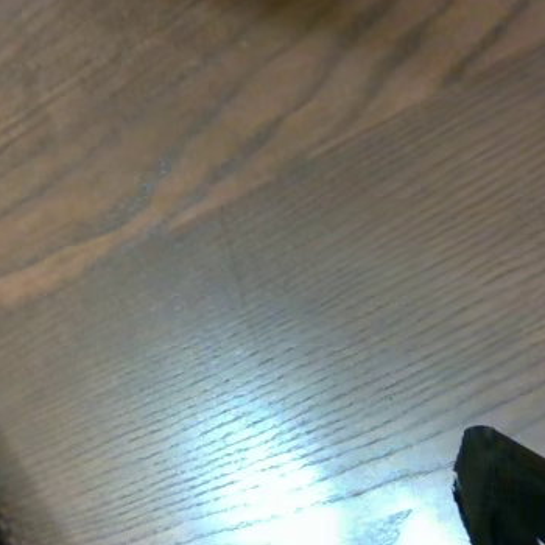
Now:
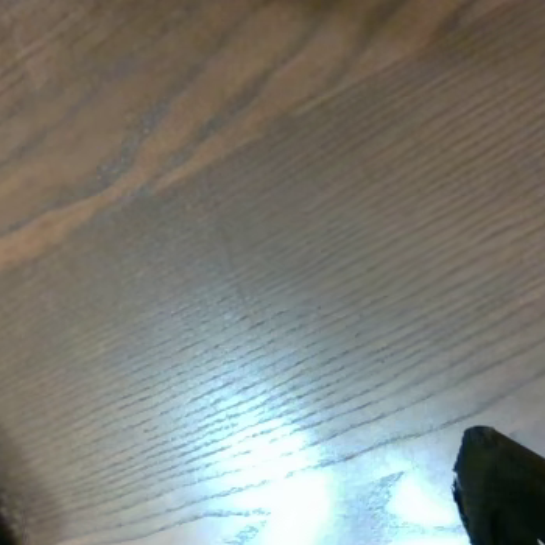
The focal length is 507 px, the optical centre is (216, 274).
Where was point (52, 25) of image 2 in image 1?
[75, 71]
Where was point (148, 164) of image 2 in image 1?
[164, 203]
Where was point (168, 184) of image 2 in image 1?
[183, 223]
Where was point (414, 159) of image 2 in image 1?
[422, 202]
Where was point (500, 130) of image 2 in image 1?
[504, 175]
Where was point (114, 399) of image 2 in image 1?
[125, 431]
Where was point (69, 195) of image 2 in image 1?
[86, 231]
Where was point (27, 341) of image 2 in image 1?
[41, 372]
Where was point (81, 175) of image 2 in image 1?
[99, 212]
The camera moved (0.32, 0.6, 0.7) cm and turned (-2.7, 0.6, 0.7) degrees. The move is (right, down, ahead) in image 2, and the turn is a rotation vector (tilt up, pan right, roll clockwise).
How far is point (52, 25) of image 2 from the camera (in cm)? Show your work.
In image 1: (75, 71)
Lens distortion: small
With the camera's turn undone = (75, 71) rotated by (2.7, -0.6, -0.7) degrees = (64, 44)
Parallax in y = 44 - 25 = 19 px
Pixels from centre = 44 - 274 = -230 px
Depth = (focal length · move down - pixels from centre · move ahead) / parallax = (507 · 0.6 - (-230) · 0.7) / 19 = (304.2 - (-161)) / 19 = 465.2 / 19 = 24.5 cm
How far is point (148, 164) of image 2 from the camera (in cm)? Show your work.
In image 1: (164, 203)
Lens distortion: small
With the camera's turn undone = (164, 203) rotated by (2.7, -0.6, -0.7) degrees = (157, 179)
Parallax in y = 179 - 164 = 15 px
Pixels from centre = 179 - 274 = -95 px
Depth = (focal length · move down - pixels from centre · move ahead) / parallax = (507 · 0.6 - (-95) · 0.7) / 15 = (304.2 - (-66.5)) / 15 = 370.7 / 15 = 24.7 cm
